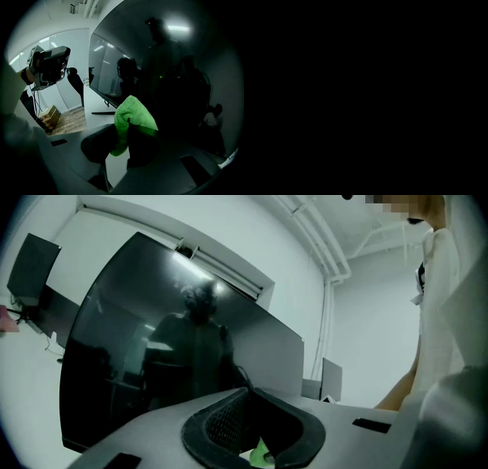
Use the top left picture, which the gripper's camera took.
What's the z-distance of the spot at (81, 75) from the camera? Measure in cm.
Approximately 138.7 centimeters.

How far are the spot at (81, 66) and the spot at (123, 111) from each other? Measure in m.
About 1.876 meters.

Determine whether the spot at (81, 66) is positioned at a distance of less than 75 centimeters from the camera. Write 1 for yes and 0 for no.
0

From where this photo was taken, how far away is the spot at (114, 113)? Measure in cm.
28.3 centimeters from the camera.

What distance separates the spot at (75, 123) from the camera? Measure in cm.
The depth is 106.7 centimeters.

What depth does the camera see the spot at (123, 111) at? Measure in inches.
The depth is 3.7 inches.

